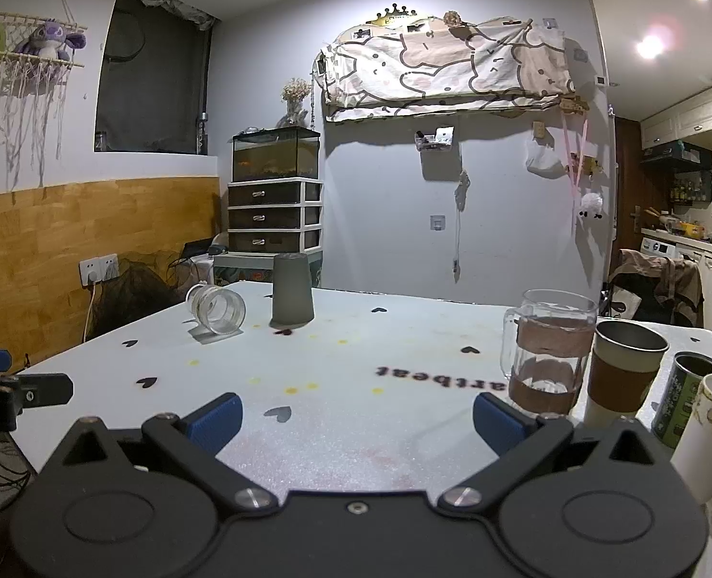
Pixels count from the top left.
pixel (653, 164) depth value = 88 in
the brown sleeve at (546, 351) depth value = 11 in
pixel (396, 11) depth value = 44 in
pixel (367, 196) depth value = 54 in
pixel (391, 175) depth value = 52 in
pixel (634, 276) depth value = 40 in
